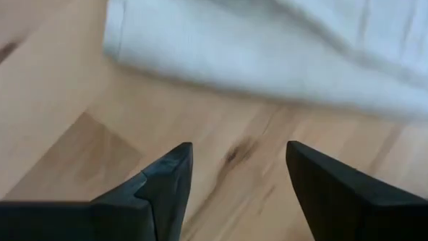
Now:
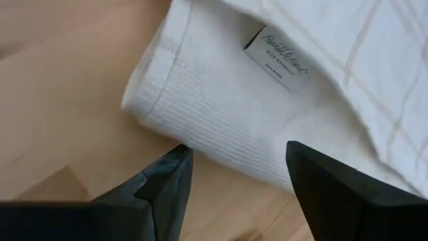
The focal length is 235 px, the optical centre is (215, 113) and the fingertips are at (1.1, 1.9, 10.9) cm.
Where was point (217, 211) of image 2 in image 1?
[212, 126]
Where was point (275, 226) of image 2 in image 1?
[268, 133]
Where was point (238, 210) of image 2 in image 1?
[230, 123]
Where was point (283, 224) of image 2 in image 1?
[276, 131]
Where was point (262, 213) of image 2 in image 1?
[253, 123]
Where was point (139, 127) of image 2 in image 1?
[120, 65]
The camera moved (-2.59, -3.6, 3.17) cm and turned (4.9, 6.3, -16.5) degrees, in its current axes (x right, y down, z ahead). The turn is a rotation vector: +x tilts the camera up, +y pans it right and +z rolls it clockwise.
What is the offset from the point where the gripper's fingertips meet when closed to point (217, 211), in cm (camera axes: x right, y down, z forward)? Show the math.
Match in image 1: (212, 126)
Lens distortion: small
Corrected for the turn = (212, 126) rotated by (-4.9, -6.3, 16.5) degrees = (180, 141)
Shift in y = 141 − 211 = -70 px
Pixels from centre = 141 − 113 = 28 px
Depth = (focal length × move down − pixels from centre × move ahead) ÷ shift = (235 × (-3.6) − 28 × 3.17) ÷ (-70) = (-846 − 88.76) ÷ (-70) = -934.76 ÷ (-70) = 13.4 cm
Right of the camera = (x − centre x) × depth ÷ focal length = (217 − 215) × 13.4 ÷ 235 = 0.1 cm
Down from the camera = (y − centre y) × depth ÷ focal length = (211 − 113) × 13.4 ÷ 235 = 5.6 cm
Offset = (right, down, depth) − fingertips = (0.1, 5.6, 13.4) − (1.1, 1.9, 10.9) = (-1.0, 3.7, 2.5) cm
Between the fingers? no
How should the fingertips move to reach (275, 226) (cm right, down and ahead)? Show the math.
Match in image 1: (268, 133)
Lens distortion: small
Corrected for the turn = (268, 133) rotated by (-4.9, -6.3, 16.5) degrees = (232, 163)
Shift in y = 163 − 226 = -63 px
Pixels from centre = 163 − 113 = 50 px
Depth = (focal length × move down − pixels from centre × move ahead) ÷ shift = (235 × (-3.6) − 50 × 3.17) ÷ (-63) = (-846 − 158.5) ÷ (-63) = -1004.5 ÷ (-63) = 15.9 cm
Right of the camera = (x − centre x) × depth ÷ focal length = (275 − 215) × 15.9 ÷ 235 = 4.1 cm
Down from the camera = (y − centre y) × depth ÷ focal length = (226 − 113) × 15.9 ÷ 235 = 7.6 cm
Offset = (right, down, depth) − fingertips = (4.1, 7.6, 15.9) − (1.1, 1.9, 10.9) = (3.0, 5.7, 5.0) cm
Between the fingers? no
